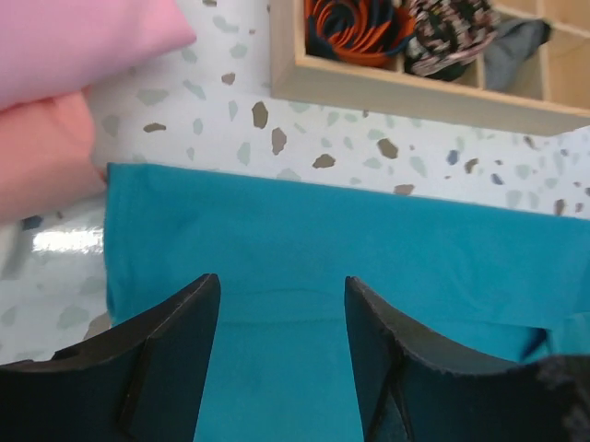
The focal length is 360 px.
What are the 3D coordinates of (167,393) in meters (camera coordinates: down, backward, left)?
(0.042, -0.088, 0.033)

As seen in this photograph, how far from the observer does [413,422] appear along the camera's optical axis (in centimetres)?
6.4

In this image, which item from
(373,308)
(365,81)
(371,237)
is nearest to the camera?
(373,308)

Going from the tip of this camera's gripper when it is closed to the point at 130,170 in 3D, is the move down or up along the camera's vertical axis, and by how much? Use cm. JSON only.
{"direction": "up", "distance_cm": 5.7}

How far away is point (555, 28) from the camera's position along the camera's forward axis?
0.32m

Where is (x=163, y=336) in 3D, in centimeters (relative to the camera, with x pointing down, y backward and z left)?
(2.7, -8.5, 3.3)

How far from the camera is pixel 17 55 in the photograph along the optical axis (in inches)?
6.07

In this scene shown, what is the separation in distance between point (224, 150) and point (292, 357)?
0.516 ft

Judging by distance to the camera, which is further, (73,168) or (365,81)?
(365,81)

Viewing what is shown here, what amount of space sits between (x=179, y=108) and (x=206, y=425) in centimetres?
21.5

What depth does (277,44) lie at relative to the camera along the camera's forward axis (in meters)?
0.26

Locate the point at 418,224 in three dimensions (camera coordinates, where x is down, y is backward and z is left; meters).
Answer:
(0.000, -0.307, -0.101)

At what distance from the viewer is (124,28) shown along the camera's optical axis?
17.6 centimetres

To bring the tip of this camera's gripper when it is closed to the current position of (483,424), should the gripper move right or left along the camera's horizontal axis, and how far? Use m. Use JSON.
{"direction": "right", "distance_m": 0.032}

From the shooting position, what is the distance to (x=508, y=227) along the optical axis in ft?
1.12

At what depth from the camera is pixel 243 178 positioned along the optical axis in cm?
25.5

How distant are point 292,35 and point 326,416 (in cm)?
26.7

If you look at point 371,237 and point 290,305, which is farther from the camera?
point 371,237

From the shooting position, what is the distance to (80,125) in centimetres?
17.8

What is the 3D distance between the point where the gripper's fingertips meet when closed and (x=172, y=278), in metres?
0.11

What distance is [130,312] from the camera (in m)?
0.22

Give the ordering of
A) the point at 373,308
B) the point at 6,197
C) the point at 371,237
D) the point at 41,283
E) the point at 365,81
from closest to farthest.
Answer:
the point at 373,308
the point at 6,197
the point at 41,283
the point at 365,81
the point at 371,237

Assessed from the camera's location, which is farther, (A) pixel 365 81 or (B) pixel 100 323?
(A) pixel 365 81

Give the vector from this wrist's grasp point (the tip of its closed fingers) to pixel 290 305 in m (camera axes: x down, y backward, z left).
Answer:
(0.035, -0.113, -0.001)

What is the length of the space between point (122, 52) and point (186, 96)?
0.07 m

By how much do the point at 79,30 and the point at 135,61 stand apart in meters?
0.03

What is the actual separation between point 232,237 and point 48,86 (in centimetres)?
13.2
